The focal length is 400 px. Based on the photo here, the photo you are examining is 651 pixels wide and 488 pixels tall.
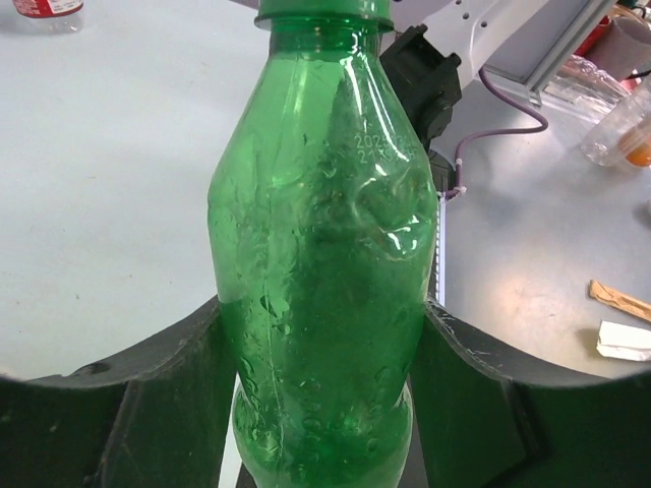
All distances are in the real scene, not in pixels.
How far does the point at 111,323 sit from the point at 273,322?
0.276 metres

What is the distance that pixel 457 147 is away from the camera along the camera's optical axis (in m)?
0.552

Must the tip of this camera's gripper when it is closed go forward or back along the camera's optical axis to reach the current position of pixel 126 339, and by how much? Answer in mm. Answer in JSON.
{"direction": "forward", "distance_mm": 167}

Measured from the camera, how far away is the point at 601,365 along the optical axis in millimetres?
423

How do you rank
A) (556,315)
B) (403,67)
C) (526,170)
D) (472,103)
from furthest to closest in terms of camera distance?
(472,103)
(526,170)
(556,315)
(403,67)

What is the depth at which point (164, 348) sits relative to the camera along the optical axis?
89 millimetres

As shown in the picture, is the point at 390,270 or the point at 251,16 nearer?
the point at 390,270

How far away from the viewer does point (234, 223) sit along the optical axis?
98 mm

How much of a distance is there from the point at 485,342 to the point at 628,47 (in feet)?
2.820

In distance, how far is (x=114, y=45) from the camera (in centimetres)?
48.7

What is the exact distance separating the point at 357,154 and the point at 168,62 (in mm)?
501

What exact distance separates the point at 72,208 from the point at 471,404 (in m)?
0.392

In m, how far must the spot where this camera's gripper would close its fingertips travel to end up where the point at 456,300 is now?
0.306

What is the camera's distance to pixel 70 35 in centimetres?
47.5

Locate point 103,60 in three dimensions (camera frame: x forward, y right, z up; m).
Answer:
(0.468, -0.269, 0.222)

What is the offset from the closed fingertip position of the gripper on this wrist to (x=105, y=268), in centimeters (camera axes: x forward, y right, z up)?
(19.2, -19.1, -0.1)

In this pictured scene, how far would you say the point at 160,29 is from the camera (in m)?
0.525

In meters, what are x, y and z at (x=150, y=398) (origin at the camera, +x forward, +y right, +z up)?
(0.070, -0.032, -0.027)

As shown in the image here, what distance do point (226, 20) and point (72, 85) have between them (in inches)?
9.58

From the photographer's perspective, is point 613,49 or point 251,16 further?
point 613,49

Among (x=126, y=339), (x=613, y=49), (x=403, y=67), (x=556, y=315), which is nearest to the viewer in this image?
(x=126, y=339)

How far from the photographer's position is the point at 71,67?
45.0 cm

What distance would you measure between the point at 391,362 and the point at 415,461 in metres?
0.262

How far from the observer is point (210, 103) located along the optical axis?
1.565 ft

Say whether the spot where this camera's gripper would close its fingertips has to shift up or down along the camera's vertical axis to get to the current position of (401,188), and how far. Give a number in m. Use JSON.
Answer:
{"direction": "up", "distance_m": 0.032}

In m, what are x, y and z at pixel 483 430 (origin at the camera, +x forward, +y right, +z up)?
(0.073, 0.029, -0.034)

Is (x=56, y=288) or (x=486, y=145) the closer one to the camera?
(x=56, y=288)
